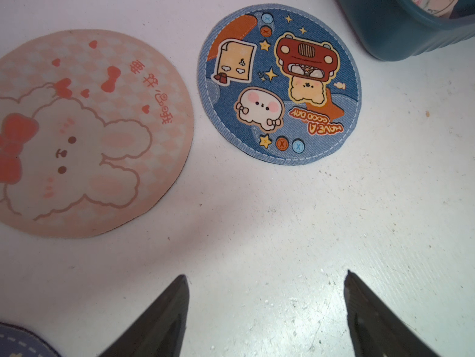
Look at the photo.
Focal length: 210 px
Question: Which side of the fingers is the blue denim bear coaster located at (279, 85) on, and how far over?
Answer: Should be 1.7 cm to the right.

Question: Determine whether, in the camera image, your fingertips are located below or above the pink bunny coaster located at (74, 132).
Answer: In the camera image, the fingertips are below the pink bunny coaster located at (74, 132).

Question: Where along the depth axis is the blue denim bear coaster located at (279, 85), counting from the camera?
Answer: About 22.2 cm.

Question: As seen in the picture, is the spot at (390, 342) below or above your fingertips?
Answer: In the picture, the spot at (390, 342) is below the fingertips.

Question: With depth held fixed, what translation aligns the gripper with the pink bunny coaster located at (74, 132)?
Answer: You'd go 16.4 cm to the left and 3.5 cm up.

